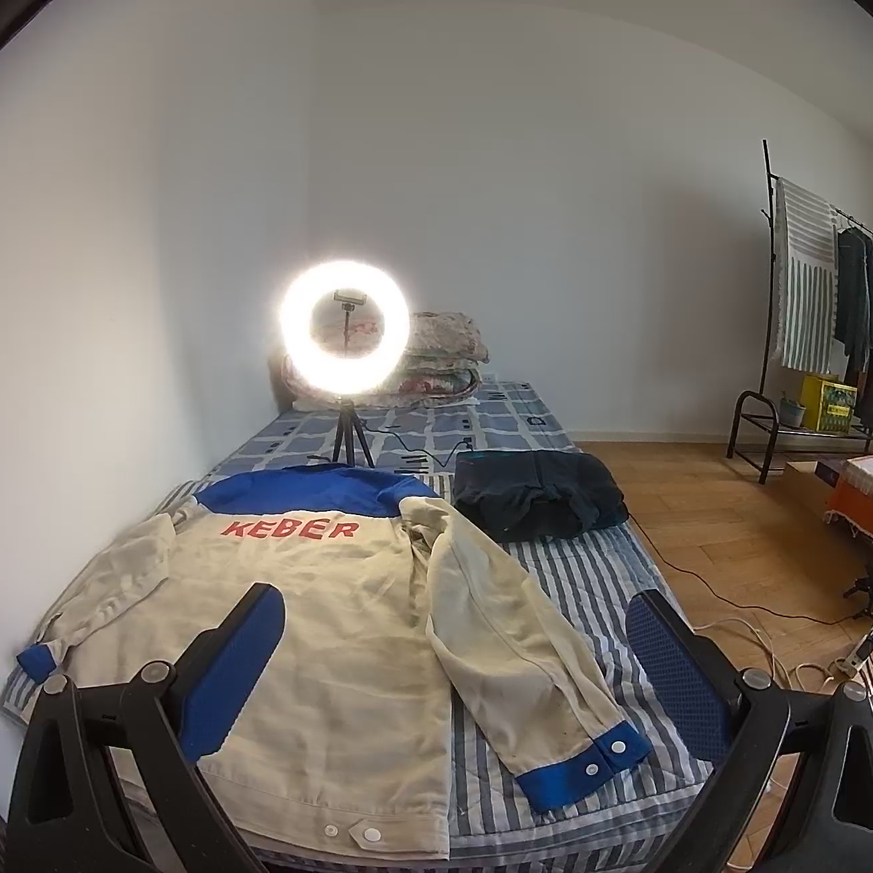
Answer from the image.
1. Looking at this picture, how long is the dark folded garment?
12.3 in.
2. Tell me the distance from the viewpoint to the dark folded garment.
28.3 in.
